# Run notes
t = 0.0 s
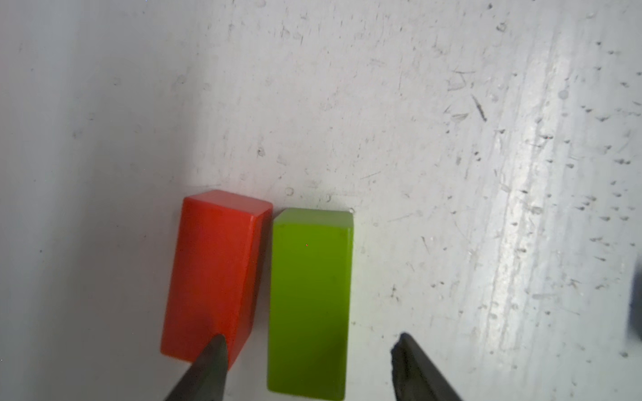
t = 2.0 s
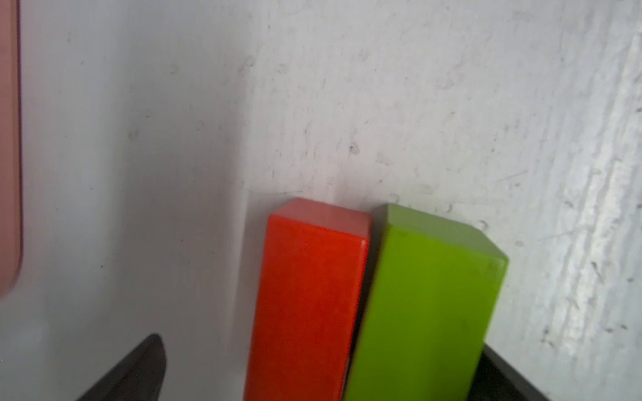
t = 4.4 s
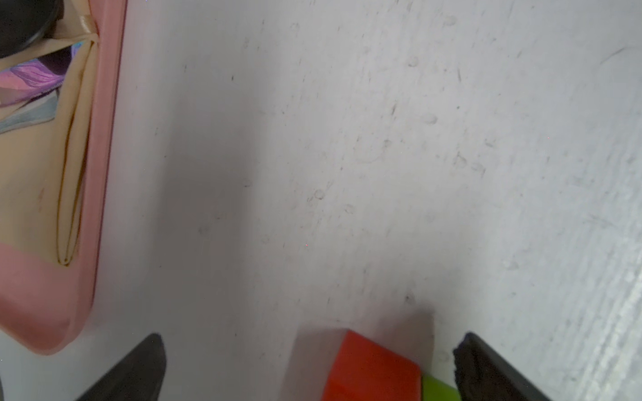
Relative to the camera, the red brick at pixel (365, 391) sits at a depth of 9.9 centimetres.
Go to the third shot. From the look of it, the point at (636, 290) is 9.7 centimetres from the camera.
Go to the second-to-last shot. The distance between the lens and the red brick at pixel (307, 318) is 9.0 centimetres.
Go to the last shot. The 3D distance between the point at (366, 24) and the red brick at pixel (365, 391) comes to 11.8 centimetres.
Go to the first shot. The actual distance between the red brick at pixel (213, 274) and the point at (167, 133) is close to 7.0 centimetres.
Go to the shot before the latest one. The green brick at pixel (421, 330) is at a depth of 8.3 centimetres.
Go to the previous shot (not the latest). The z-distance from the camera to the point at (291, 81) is 10.9 centimetres.
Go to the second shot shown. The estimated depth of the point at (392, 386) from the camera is 8.7 centimetres.
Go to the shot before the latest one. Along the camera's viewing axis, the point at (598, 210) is 9.5 centimetres out.
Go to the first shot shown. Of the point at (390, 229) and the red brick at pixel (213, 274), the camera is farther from the point at (390, 229).
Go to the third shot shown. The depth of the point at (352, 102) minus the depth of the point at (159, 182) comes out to -3.5 centimetres.
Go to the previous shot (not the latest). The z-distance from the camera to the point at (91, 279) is 14.5 centimetres.
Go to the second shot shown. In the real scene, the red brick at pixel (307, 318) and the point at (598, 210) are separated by 9.2 centimetres, point to point.
